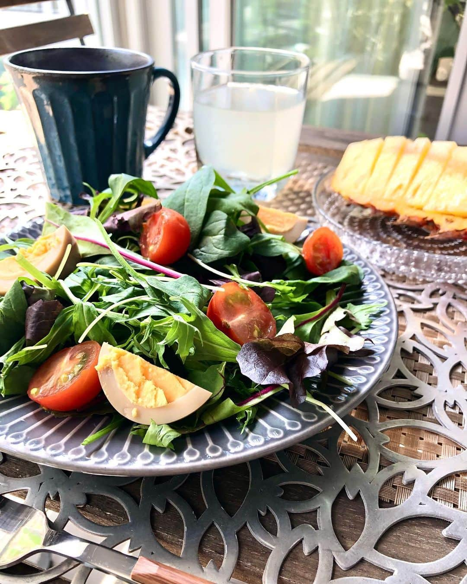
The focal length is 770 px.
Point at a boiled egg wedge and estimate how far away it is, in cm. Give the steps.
Location: (146, 388)
Endpoints: (96, 366), (195, 410)
Size in pixels = √((195 - 96)² + (410 - 366)²) = 108 px
Real size ≈ 4.4 cm
Depth = focal length · real size / size in pixels = 770 · 4.4 / 108 = 31.4 cm
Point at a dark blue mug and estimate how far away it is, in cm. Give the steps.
Location: (88, 111)
Endpoints: (43, 48), (134, 174)
Size in pixels = √((134 - 43)² + (174 - 48)²) = 155 px
Real size ≈ 9.0 cm
Depth = focal length · real size / size in pixels = 770 · 9.0 / 155 = 44.7 cm
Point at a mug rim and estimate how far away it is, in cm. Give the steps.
Location: (79, 72)
Endpoints: (3, 61), (153, 61)
Size in pixels = 153 - 3 = 150 px
Real size ≈ 8.3 cm
Depth = focal length · real size / size in pixels = 770 · 8.3 / 150 = 42.6 cm
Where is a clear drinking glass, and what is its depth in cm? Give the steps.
Location: (249, 112)
Endpoints: (248, 187), (249, 48)
Size in pixels = √((249 - 248)² + (187 - 48)²) = 139 px
Real size ≈ 8.7 cm
Depth = focal length · real size / size in pixels = 770 · 8.7 / 139 = 48.2 cm
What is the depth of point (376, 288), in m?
0.39
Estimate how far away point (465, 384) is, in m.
0.36
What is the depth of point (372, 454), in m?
0.33
